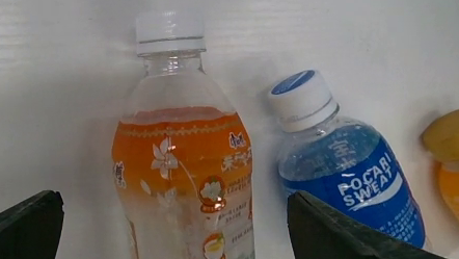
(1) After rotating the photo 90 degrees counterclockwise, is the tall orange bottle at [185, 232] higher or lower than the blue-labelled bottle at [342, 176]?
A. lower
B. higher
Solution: A
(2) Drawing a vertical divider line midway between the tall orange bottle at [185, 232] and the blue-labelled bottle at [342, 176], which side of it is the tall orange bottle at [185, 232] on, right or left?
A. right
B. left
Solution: B
